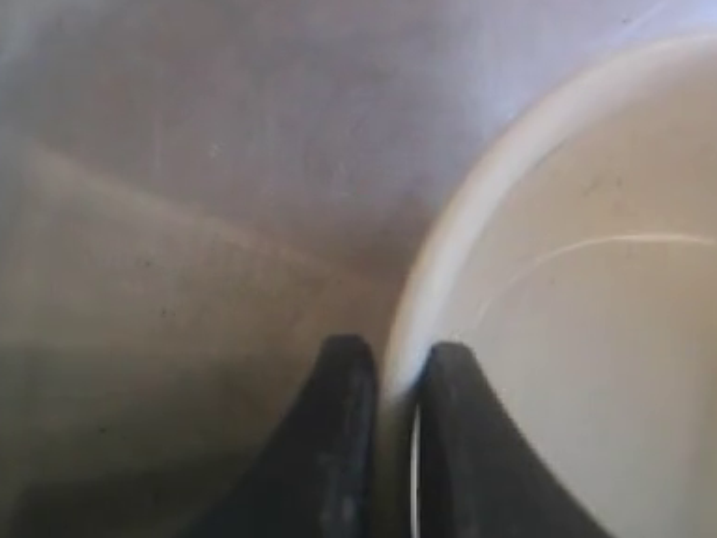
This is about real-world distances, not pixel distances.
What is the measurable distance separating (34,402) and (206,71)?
0.186ft

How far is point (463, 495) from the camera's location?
0.273 ft

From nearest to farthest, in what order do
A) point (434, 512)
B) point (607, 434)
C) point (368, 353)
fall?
point (434, 512) < point (368, 353) < point (607, 434)

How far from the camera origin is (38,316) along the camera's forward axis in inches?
5.47

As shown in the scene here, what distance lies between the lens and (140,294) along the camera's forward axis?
14.4cm

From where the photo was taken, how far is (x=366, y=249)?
0.15m

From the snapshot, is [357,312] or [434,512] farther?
[357,312]

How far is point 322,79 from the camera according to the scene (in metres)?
0.15

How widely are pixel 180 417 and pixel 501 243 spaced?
0.183 feet

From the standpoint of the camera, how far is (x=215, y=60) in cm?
15.1

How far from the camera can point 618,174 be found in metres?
0.14

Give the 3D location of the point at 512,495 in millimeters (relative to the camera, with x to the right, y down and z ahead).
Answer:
(14, 20, 84)

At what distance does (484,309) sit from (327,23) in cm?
5.6

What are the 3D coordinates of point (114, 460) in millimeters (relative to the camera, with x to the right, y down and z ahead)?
(-36, 28, 141)

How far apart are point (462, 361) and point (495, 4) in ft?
0.26

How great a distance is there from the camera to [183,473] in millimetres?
143

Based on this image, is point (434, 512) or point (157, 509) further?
point (157, 509)

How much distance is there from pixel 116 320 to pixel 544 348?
68 mm

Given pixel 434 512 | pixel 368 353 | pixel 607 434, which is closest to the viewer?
pixel 434 512

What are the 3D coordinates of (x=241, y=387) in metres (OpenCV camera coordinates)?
(-0.018, 0.018, 0.146)

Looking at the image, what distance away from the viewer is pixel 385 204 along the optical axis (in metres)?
0.15

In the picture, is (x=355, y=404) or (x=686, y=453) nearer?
(x=355, y=404)
